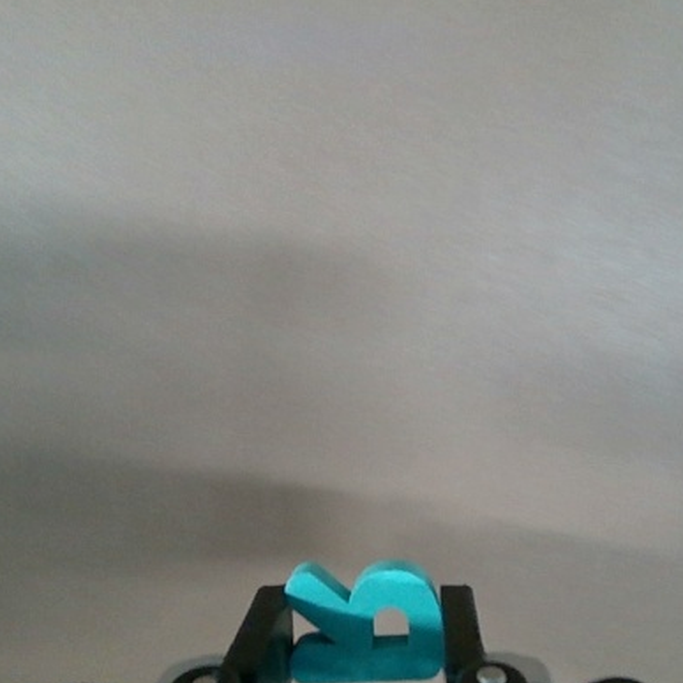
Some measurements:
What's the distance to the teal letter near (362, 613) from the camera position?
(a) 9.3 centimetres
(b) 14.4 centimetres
(b)
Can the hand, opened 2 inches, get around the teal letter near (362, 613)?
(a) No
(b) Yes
(b)
